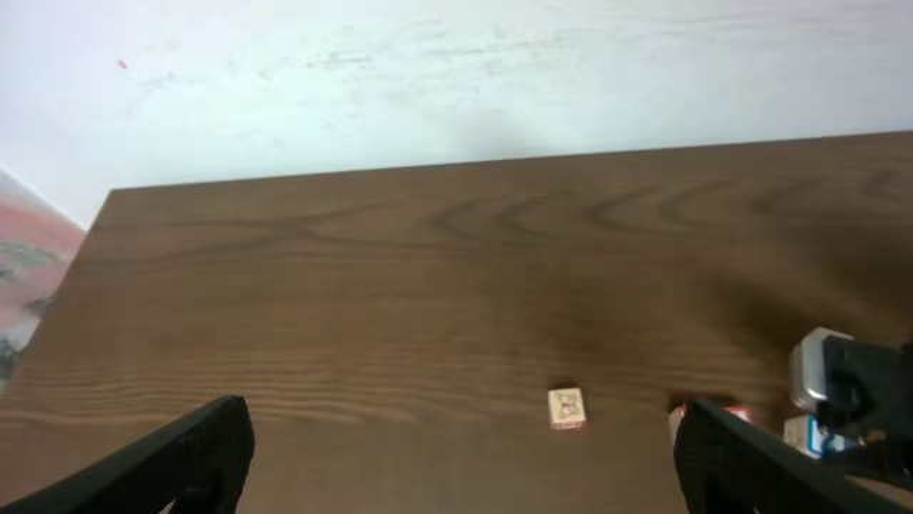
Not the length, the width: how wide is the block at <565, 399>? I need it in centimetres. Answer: 3 centimetres.
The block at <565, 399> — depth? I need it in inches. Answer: 17 inches.
